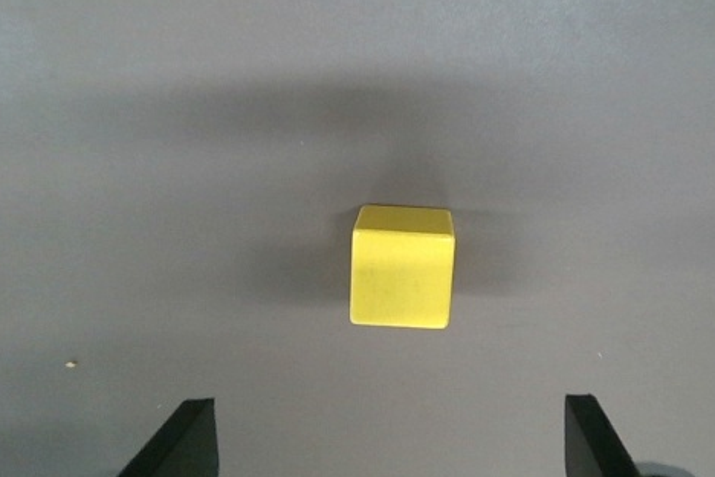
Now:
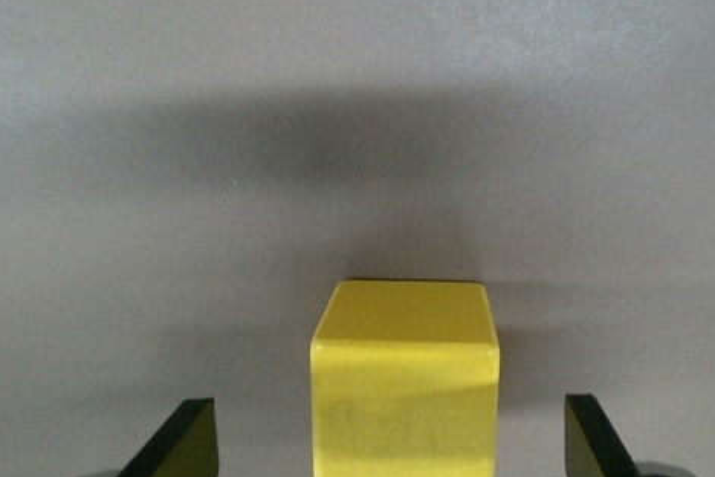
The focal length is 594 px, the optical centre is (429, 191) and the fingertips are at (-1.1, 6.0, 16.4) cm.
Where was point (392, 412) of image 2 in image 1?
[395, 272]
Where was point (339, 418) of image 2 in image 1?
[366, 274]
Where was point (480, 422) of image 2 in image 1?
[443, 278]
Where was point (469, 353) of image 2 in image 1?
[438, 239]
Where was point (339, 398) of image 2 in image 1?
[367, 263]
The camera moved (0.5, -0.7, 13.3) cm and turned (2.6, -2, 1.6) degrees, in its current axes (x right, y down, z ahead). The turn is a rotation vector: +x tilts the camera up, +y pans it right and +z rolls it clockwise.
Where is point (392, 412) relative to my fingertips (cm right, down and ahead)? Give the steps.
Match in image 1: (395, 272)
Lens distortion: small
With the camera's turn undone = (395, 272) rotated by (-2.6, 2, -1.6) degrees = (418, 300)
Disparity in y = 300 - 412 = -112 px
Pixels from centre = 300 - 191 = 109 px
Depth = (focal length * move down - pixels from centre * move ahead) / disparity = (594 * (-0.7) - 109 * 13.3) / (-112) = (-415.8 - 1449.7) / (-112) = -1865.5 / (-112) = 16.7 cm
Right of the camera = (x - centre x) * depth / focal length = (392 - 429) * 16.7 / 594 = -1.0 cm
Down from the camera = (y - centre y) * depth / focal length = (412 - 191) * 16.7 / 594 = 6.2 cm
From the fingertips = (right, down, depth) - fingertips = (-1.0, 6.2, 16.7) - (-1.1, 6.0, 16.4) = (0.1, 0.2, 0.3) cm
If I closed now, would that point be between the fingertips? yes
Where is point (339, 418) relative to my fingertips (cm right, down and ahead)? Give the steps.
Match in image 1: (366, 274)
Lens distortion: small
With the camera's turn undone = (366, 274) rotated by (-2.6, 2, -1.6) degrees = (389, 303)
Disparity in y = 303 - 418 = -115 px
Pixels from centre = 303 - 191 = 112 px
Depth = (focal length * move down - pixels from centre * move ahead) / disparity = (594 * (-0.7) - 112 * 13.3) / (-115) = (-415.8 - 1489.6) / (-115) = -1905.4 / (-115) = 16.6 cm
Right of the camera = (x - centre x) * depth / focal length = (339 - 429) * 16.6 / 594 = -2.5 cm
Down from the camera = (y - centre y) * depth / focal length = (418 - 191) * 16.6 / 594 = 6.3 cm
From the fingertips = (right, down, depth) - fingertips = (-2.5, 6.3, 16.6) - (-1.1, 6.0, 16.4) = (-1.4, 0.3, 0.2) cm
If I closed now, would that point be between the fingertips? yes
